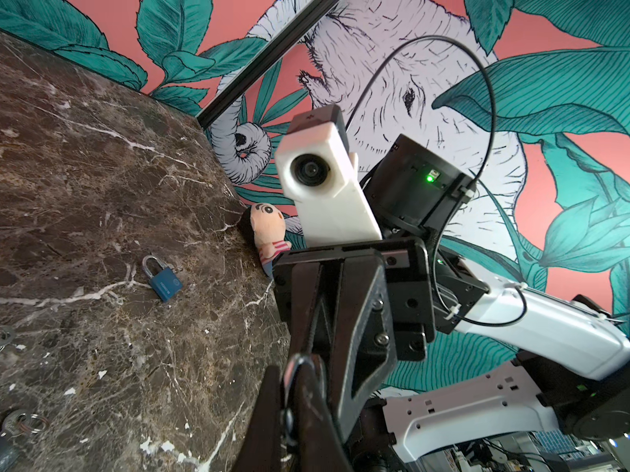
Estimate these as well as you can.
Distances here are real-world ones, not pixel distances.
- pixel <503, 128>–pixel <488, 312> distance: 50.2cm
- pixel <285, 144> camera distance: 13.4cm
- d_depth(pixel <503, 128>, pixel <447, 297>): 35.1cm
- camera depth of pixel <339, 88>: 68.4cm
- pixel <285, 144> to pixel <403, 124> dist: 60.6cm
- pixel <488, 312> depth value: 27.2cm
